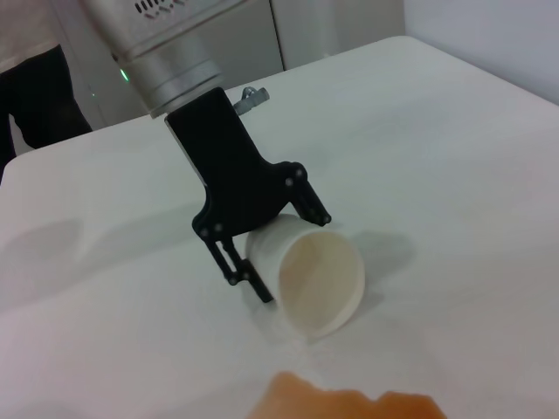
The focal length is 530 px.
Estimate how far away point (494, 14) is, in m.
0.63
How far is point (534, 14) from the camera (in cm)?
57.0
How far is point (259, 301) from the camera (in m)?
0.42
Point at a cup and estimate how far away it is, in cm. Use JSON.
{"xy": [319, 284], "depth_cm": 38.9}
